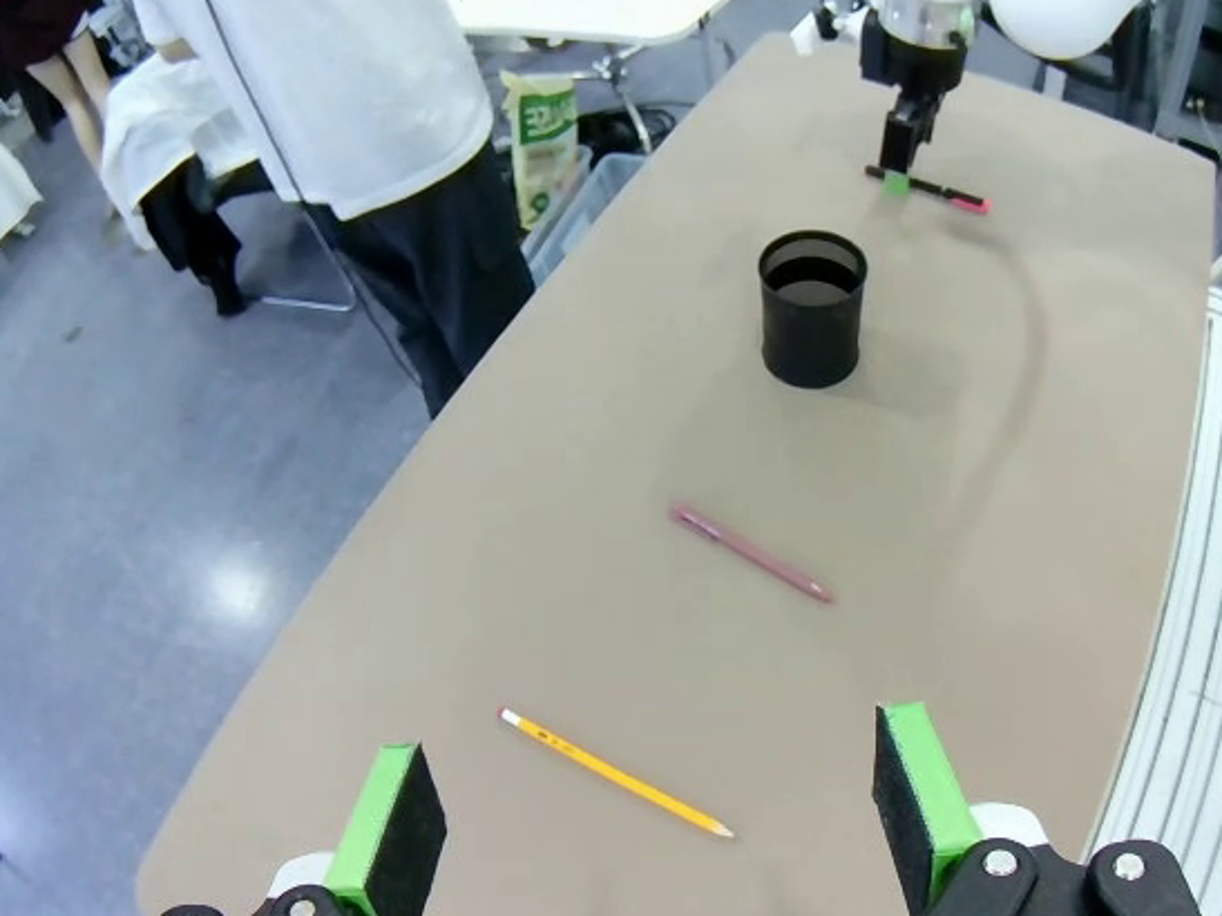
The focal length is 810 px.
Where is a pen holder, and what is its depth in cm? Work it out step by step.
Pixel: (809, 269)
Opposite edges: (813, 231), (813, 387)
Apparent span = 387 - 231 = 156 px
Physical span ≈ 12.7 cm
Distance from the camera = focal length × physical span / apparent span = 810 × 12.7 / 156 = 65.9 cm
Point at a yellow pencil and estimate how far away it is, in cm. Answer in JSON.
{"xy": [521, 724], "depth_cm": 54.5}
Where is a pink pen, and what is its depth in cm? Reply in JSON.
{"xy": [686, 514], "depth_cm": 60.8}
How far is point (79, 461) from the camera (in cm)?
210.5
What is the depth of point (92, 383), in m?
2.27
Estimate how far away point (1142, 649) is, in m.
0.51
